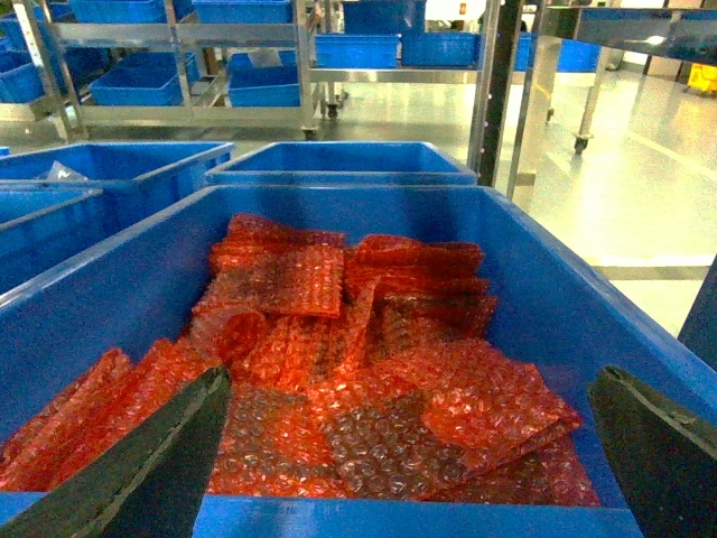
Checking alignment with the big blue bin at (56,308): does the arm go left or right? left
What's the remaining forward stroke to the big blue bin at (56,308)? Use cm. about 14.9 centimetres
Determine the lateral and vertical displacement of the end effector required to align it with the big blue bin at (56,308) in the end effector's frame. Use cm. 20.3 centimetres to the left / 8.5 centimetres down
